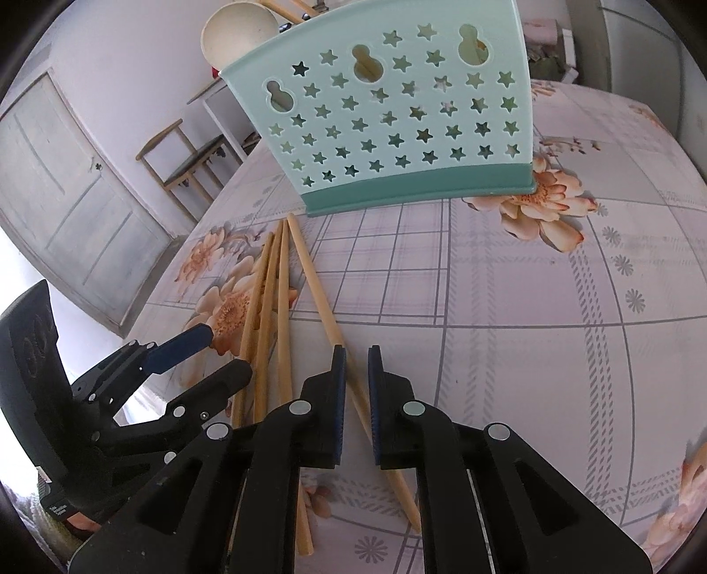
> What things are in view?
A mint green basket, wooden sticks, a table, a chair, a door and a black gripper
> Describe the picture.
A black gripper reaches over thin wooden sticks lying on a table in front of a mint green basket with star-shaped holes.
> Tell me the distance from the viewpoint to the surface at (470, 374). In centimeters, please. Reply in plain English.
Maybe 10.7 cm.
> How far is the holder at (397, 115) from the surface at (153, 191), in centimeters? Reply in plain English.
Around 191.2 cm.
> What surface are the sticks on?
They are on a table covered with a floral, checked pattern.
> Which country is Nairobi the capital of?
Kenya
